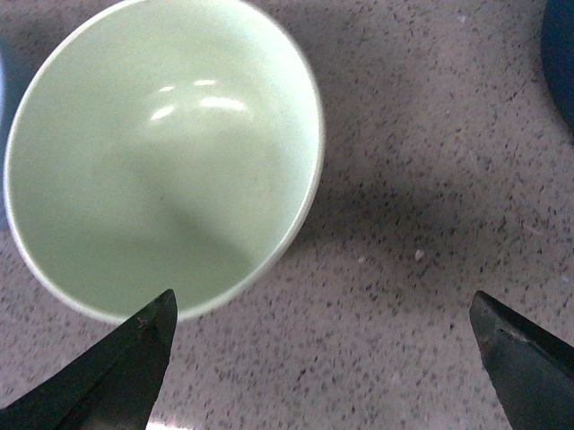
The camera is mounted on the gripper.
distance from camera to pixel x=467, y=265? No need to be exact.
0.16 metres
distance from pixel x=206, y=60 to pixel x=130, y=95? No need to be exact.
0.04 metres
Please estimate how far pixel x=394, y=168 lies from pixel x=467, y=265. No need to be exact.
0.06 metres
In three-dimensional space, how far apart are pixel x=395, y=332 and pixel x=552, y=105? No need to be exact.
0.13 metres
